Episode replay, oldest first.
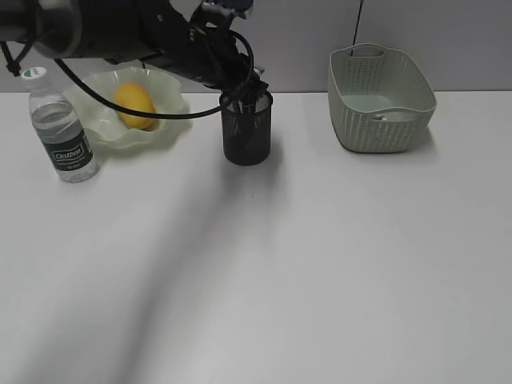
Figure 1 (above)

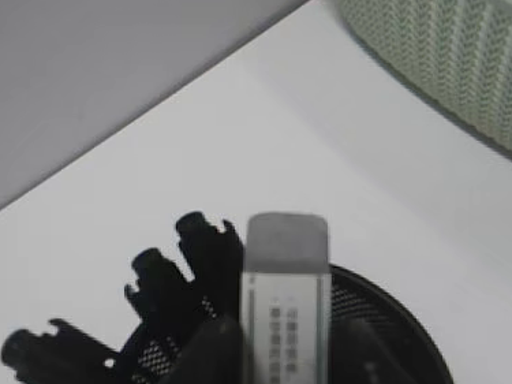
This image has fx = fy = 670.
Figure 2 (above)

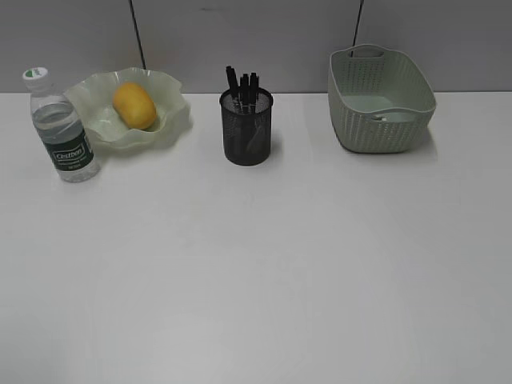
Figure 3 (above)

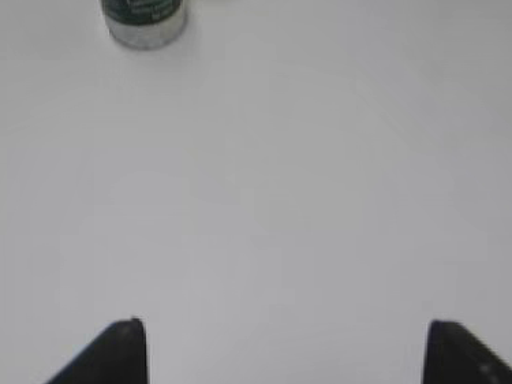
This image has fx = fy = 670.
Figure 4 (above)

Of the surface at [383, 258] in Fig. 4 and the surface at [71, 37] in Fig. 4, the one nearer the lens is the surface at [383, 258] in Fig. 4.
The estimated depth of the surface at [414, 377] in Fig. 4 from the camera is 37 centimetres.
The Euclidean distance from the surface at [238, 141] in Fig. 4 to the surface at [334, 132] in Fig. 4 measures 7 centimetres.
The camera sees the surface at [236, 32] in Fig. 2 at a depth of 34 centimetres.
